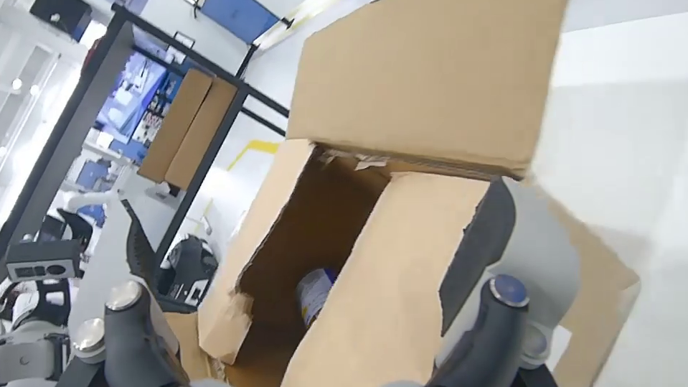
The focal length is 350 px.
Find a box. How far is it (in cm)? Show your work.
Location: (203, 100)
Opposite edges: (161, 182), (213, 77)
Apparent size = sqrt((213 - 161)**2 + (182 - 77)**2) = 117 px
Actual size ~ 28.3 cm
Distance from the camera = focal length * actual size / apparent size = 350 * 28.3 / 117 = 84.7 cm
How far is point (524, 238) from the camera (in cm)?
7.9
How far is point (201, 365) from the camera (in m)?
0.32
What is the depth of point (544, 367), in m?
0.08
